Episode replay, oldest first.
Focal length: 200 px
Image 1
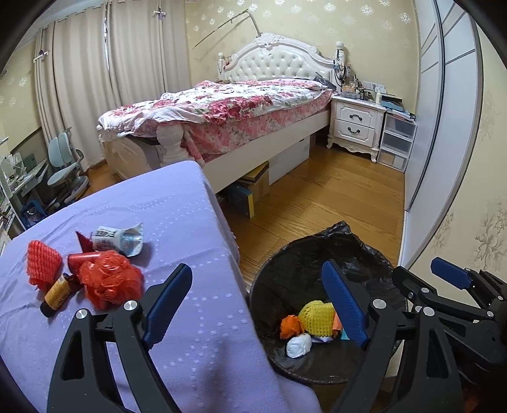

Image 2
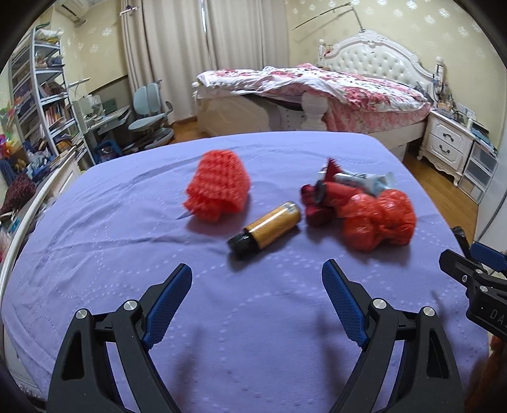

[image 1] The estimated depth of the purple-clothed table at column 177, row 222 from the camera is 22cm.
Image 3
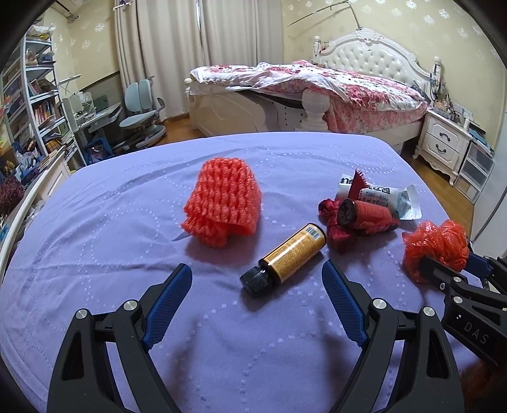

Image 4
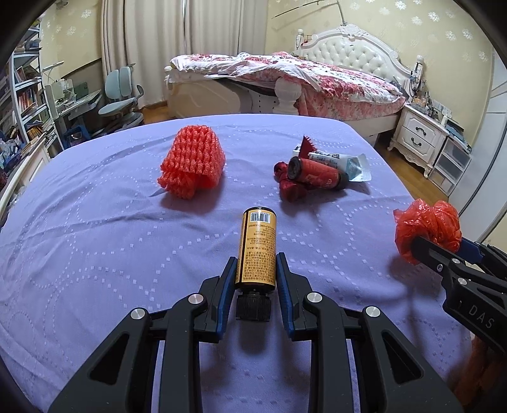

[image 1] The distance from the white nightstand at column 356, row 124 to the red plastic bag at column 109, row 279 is 192cm.
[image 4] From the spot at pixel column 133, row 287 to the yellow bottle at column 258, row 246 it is 11cm.
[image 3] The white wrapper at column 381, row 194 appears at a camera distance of 16cm.
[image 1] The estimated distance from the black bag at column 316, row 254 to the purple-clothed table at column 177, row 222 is 26cm.
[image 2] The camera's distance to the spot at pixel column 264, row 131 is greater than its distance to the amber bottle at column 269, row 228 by 72cm.
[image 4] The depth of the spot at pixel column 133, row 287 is 12cm.
